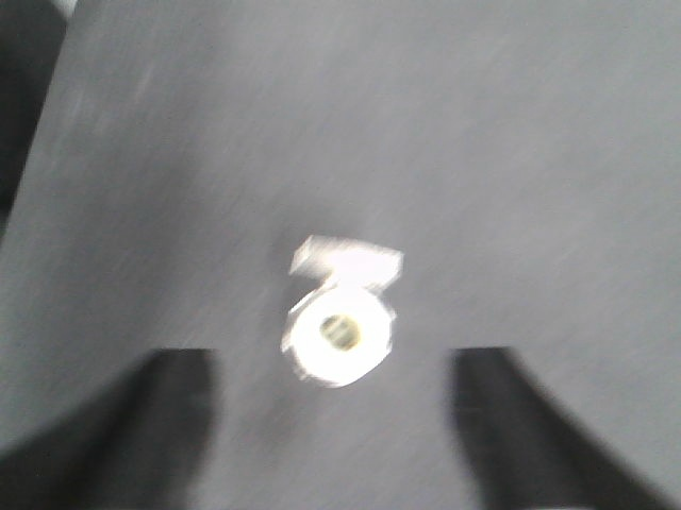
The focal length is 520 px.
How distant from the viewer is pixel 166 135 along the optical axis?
0.987 feet

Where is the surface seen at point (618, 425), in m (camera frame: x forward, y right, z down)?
(0.272, 0.150, 0.100)

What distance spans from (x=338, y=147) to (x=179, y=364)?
0.216 meters

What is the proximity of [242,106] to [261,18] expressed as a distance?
54 millimetres

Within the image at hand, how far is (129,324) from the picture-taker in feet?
0.912

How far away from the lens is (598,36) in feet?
0.997

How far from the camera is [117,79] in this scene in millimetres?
310

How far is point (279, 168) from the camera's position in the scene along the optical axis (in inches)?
11.68

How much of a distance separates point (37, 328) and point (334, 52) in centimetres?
22.1

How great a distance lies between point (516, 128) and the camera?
11.66 inches

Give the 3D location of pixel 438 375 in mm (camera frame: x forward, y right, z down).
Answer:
(288, 61, 79)

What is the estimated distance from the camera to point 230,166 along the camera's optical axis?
29.7 cm

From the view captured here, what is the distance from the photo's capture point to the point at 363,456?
27.5 centimetres

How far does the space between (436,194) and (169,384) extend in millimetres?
224

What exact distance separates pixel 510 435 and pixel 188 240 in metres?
0.235

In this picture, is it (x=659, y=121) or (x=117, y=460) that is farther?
(x=659, y=121)

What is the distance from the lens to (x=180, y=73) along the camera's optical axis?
1.004ft

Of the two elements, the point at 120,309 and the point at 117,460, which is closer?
the point at 117,460

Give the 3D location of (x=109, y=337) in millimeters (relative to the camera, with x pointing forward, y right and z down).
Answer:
(276, -114, 56)

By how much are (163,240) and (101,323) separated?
5.3 centimetres
